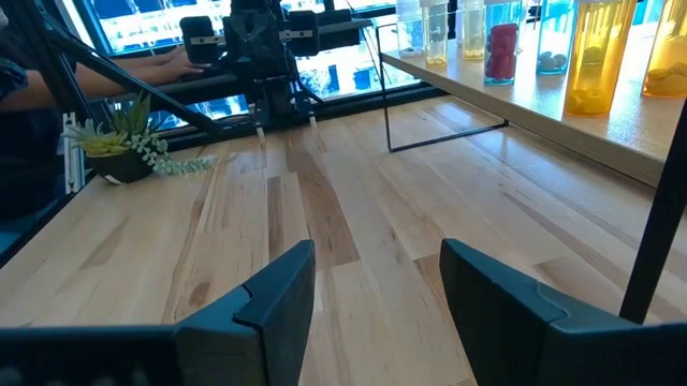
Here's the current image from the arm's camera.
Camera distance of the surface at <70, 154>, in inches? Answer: Looks like 22.8 in.
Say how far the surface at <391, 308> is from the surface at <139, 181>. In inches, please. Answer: approx 19.7 in
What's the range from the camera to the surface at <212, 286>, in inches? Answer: About 12.9 in.
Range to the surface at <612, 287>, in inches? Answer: 10.4 in from the camera.
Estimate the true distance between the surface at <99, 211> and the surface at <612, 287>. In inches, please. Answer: About 24.1 in.
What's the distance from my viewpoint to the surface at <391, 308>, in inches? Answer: Maybe 10.9 in.
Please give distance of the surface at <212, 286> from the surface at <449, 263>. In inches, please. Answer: Around 11.3 in, point to point.
